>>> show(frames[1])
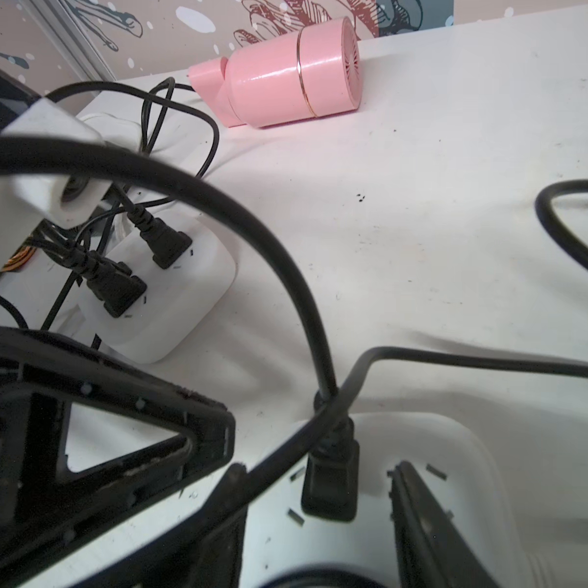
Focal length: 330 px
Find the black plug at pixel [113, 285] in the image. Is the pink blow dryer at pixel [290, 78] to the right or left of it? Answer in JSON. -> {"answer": "right"}
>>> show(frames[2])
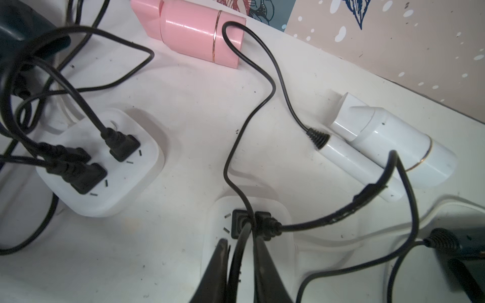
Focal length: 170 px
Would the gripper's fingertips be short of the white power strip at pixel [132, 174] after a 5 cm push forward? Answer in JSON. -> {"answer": true}
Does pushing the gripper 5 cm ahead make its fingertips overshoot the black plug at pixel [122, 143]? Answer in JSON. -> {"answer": false}
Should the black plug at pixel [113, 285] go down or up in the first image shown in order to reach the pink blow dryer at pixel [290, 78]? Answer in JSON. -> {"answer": "up"}
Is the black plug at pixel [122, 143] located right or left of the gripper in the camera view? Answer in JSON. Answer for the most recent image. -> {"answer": "left"}
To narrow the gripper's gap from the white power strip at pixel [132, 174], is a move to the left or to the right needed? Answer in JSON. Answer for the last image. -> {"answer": "left"}
